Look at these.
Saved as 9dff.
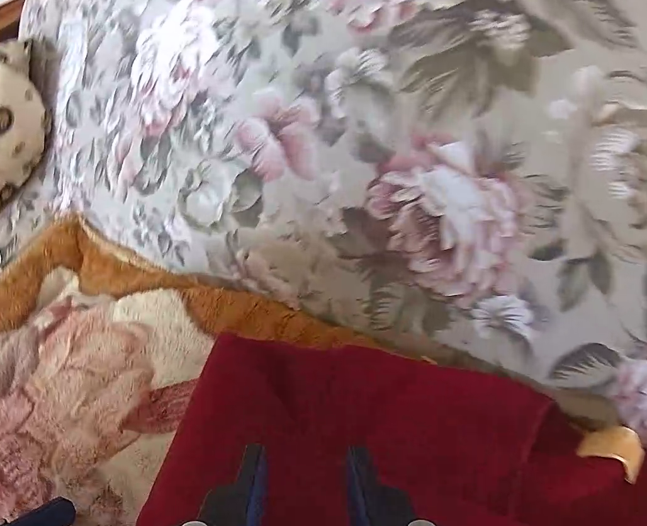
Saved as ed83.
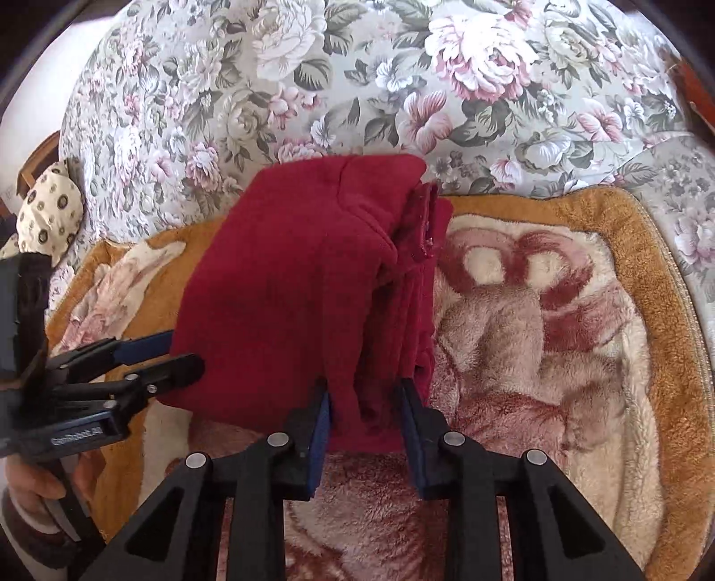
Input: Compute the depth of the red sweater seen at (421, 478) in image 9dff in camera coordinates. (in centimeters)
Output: 14.7
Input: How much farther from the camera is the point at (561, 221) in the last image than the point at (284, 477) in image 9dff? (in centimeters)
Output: 6.7
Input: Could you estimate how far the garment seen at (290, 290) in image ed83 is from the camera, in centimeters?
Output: 14.1
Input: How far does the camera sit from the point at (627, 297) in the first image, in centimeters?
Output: 13.6
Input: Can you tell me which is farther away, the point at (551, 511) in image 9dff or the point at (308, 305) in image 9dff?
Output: point at (308, 305) in image 9dff
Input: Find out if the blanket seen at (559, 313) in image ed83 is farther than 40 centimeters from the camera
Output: no
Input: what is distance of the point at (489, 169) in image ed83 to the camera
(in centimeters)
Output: 23.8
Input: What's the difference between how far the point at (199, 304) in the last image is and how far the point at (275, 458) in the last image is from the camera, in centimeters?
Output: 9.1
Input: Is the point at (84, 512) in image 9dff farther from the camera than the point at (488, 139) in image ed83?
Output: no
